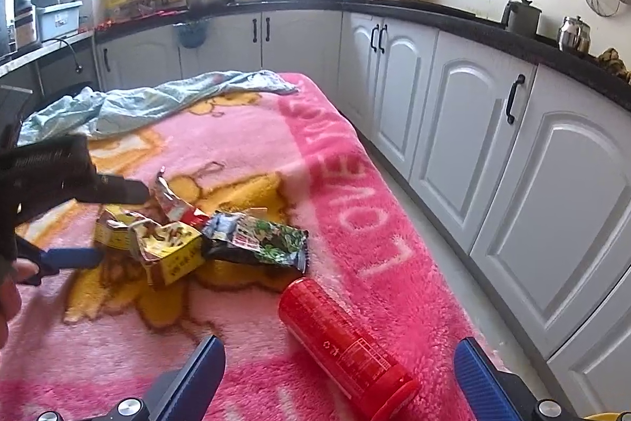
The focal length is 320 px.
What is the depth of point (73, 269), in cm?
21.1
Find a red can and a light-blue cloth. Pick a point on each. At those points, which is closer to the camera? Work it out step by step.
Red can: at (379, 386), depth ≈ 14.2 cm
Light-blue cloth: at (94, 114), depth ≈ 42.9 cm
Comparison: 14.2 < 42.9
Closer to the camera: red can
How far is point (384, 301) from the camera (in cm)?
21.7
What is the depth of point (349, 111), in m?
1.585
